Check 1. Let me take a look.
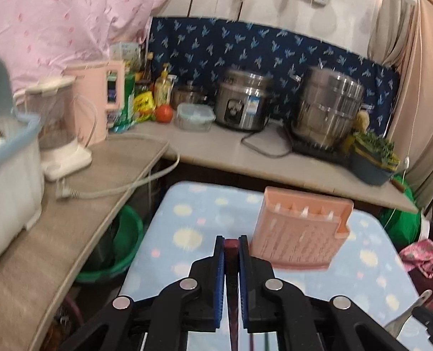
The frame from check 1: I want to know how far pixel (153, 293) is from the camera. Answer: about 32.0 centimetres
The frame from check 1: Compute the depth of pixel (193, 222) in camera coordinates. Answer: about 48.9 centimetres
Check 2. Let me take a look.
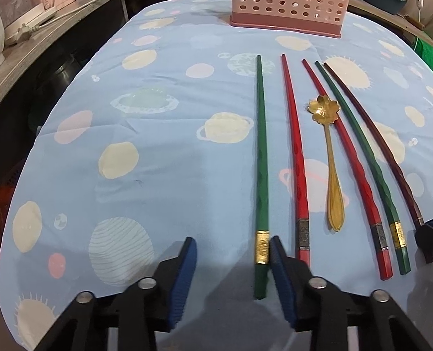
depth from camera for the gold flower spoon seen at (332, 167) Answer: about 14.6 centimetres
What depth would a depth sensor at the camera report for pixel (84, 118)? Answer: about 18.8 centimetres
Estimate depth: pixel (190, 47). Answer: about 24.1 centimetres
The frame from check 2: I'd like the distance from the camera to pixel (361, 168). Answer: about 14.0 centimetres
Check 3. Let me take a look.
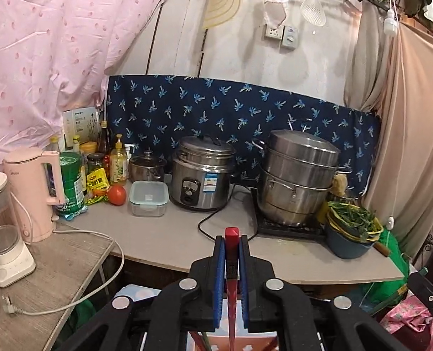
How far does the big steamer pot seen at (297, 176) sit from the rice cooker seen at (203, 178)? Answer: about 32.8 centimetres
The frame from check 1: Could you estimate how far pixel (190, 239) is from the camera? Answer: about 44.1 centimetres
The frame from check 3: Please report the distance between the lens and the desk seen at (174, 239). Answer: about 66.7 centimetres
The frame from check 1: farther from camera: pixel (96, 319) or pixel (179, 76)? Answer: pixel (179, 76)
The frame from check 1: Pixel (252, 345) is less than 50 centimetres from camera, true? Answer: yes
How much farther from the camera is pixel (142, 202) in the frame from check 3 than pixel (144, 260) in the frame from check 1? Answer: 34.8 centimetres
